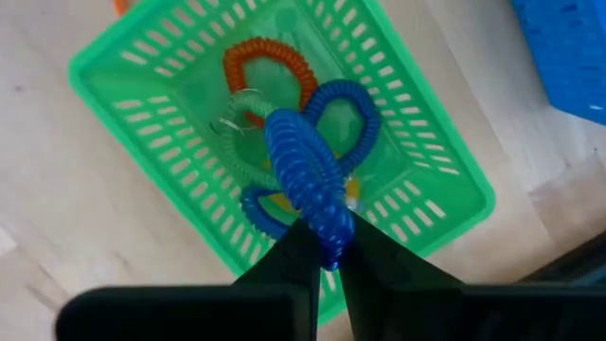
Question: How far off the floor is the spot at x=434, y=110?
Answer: Approx. 0.058 meters.

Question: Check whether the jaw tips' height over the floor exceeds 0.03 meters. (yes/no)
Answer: Yes.

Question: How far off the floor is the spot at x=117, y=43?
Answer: Approx. 0.054 meters.

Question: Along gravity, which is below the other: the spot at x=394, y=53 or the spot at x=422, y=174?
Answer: The spot at x=422, y=174.

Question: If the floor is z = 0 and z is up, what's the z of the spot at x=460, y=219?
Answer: Approx. 0.054 meters.

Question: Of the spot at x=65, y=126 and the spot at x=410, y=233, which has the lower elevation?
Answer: The spot at x=65, y=126.

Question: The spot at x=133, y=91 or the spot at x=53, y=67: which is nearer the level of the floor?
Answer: The spot at x=53, y=67.

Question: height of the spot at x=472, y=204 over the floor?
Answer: Approx. 0.053 meters.

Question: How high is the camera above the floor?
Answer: Approx. 0.181 meters.

